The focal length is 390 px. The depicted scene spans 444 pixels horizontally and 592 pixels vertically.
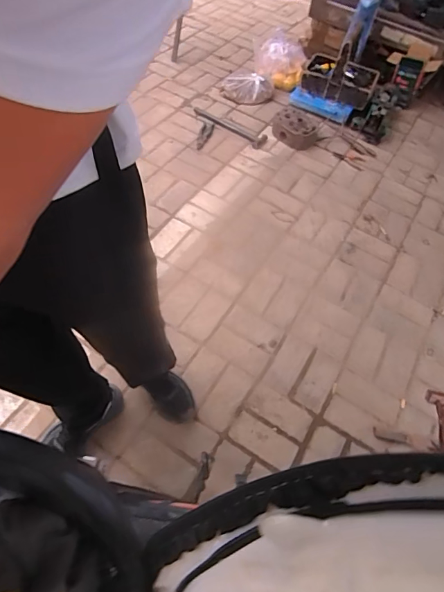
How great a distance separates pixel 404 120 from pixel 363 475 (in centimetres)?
210.4

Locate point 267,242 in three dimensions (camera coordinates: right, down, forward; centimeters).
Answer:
(16.8, -19.9, 147.6)

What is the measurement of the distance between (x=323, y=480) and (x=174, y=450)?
75.3 cm

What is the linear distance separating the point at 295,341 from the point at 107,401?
592mm

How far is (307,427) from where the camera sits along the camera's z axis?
43.27 inches

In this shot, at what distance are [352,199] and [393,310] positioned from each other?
1.775ft

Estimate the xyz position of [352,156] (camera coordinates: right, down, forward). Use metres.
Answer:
(0.591, -0.631, 1.782)

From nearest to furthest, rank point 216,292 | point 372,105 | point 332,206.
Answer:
point 216,292, point 332,206, point 372,105

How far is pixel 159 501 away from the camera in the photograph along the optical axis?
0.67 m

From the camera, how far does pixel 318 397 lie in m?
1.15

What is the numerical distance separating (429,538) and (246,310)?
103.8 centimetres

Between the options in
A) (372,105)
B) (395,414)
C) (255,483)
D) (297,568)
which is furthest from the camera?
(372,105)

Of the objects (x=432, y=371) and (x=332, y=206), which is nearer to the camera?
(x=432, y=371)

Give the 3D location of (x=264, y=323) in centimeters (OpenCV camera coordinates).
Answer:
(13.8, 8.8, 127.1)

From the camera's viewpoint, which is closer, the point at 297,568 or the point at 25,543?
the point at 297,568

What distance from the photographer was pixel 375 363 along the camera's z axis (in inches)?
49.65

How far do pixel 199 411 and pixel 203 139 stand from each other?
3.911 ft

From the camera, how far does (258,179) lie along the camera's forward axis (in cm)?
166.5

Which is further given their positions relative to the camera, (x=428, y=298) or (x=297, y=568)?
(x=428, y=298)

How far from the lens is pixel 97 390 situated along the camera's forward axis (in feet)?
3.08

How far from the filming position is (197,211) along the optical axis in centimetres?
148.7

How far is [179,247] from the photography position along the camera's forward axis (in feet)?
4.63

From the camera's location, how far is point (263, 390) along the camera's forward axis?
1145 mm
